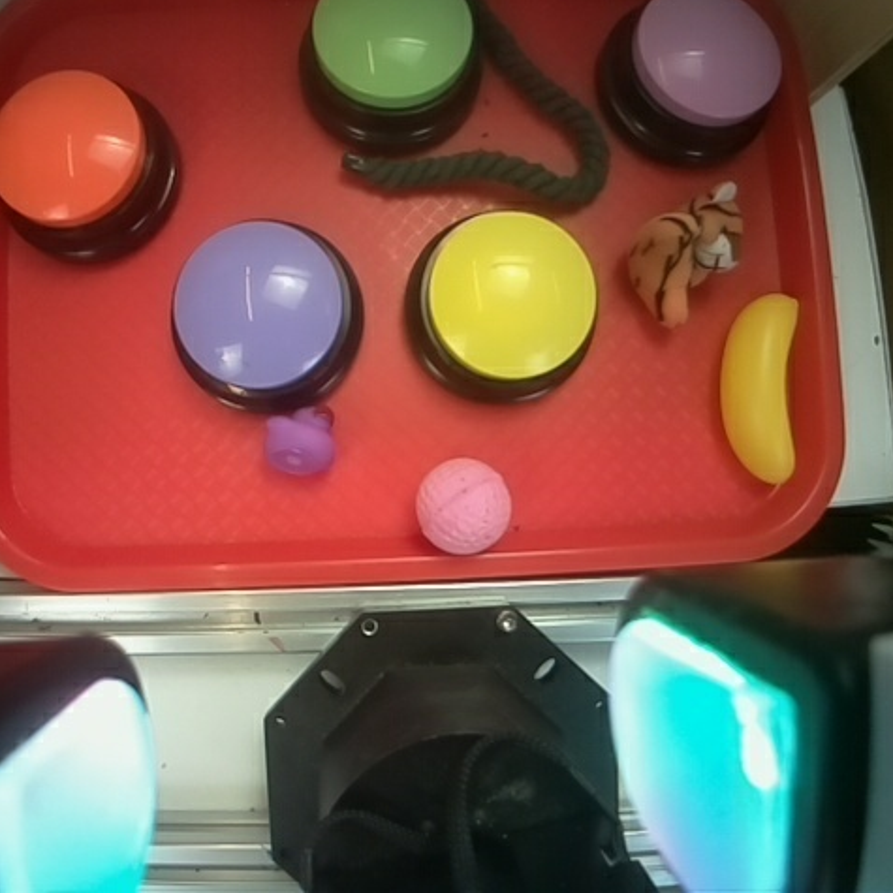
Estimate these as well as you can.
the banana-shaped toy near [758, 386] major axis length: 86 mm
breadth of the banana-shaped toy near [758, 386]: 30 mm
